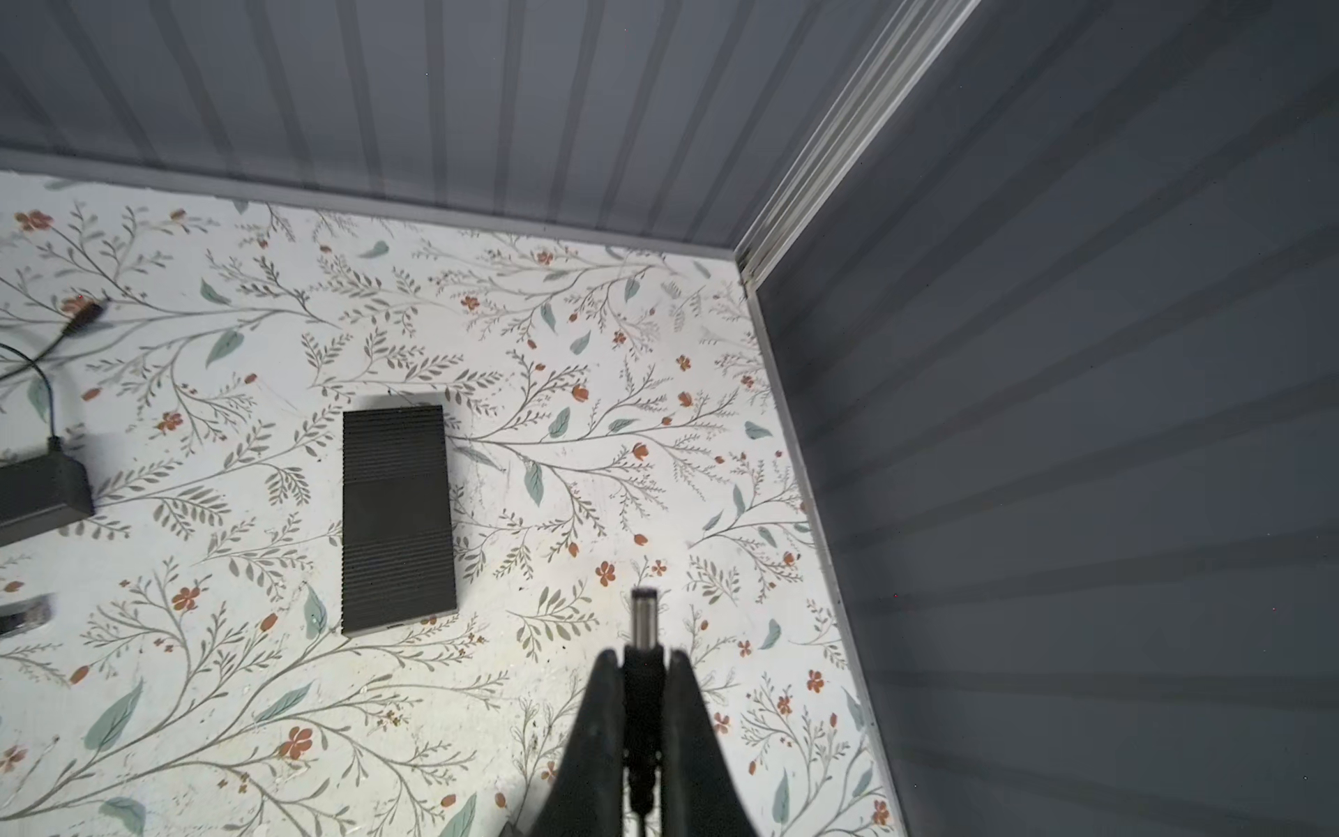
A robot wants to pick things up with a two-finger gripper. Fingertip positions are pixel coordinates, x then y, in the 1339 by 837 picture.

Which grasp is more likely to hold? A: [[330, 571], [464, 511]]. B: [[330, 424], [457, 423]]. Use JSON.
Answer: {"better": "A", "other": "off_balance"}

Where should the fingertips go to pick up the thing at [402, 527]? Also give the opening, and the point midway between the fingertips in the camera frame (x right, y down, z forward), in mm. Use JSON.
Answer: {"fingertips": [[328, 525], [465, 504]], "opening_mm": 87, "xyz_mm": [-175, 72, 338]}

